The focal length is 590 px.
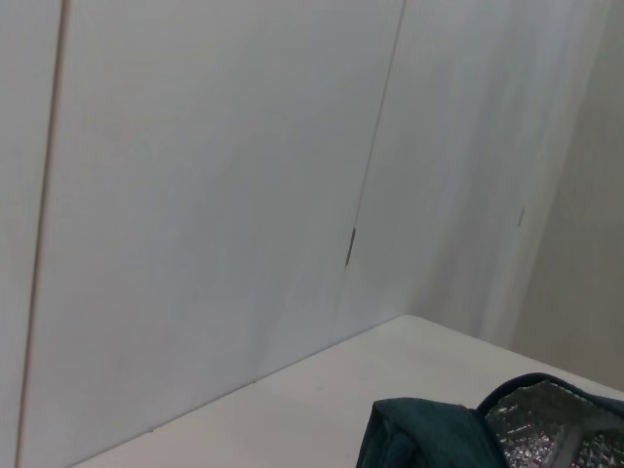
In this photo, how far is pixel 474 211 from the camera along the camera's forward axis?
98.8 centimetres

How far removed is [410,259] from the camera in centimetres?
81.8

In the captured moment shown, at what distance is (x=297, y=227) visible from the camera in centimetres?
55.0

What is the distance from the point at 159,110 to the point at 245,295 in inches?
7.67

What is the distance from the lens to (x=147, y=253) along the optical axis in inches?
15.76

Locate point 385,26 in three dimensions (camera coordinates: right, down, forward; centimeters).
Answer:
(7.7, -20.3, 57.6)

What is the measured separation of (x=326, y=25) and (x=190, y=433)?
34.7cm

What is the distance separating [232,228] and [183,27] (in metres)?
0.159

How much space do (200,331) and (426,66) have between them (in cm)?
40.2

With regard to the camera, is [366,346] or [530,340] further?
[530,340]

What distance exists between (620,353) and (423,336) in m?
0.985

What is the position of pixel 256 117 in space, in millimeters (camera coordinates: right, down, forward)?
(-37, -92, 454)

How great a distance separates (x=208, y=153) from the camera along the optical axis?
421 mm

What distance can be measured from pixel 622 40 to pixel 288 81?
52.57 inches

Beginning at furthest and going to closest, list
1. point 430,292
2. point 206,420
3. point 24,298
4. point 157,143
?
point 430,292
point 206,420
point 157,143
point 24,298

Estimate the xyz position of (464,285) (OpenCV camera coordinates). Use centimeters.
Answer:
(28.6, 8.7, 107.1)

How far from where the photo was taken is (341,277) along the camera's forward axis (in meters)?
0.660

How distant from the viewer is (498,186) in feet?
3.493

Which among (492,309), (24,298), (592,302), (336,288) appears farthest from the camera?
(592,302)

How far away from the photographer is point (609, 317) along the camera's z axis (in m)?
1.539

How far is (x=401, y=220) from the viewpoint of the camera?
75.0 cm

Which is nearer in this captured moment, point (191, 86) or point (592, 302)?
point (191, 86)

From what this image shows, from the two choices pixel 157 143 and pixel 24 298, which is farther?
pixel 157 143
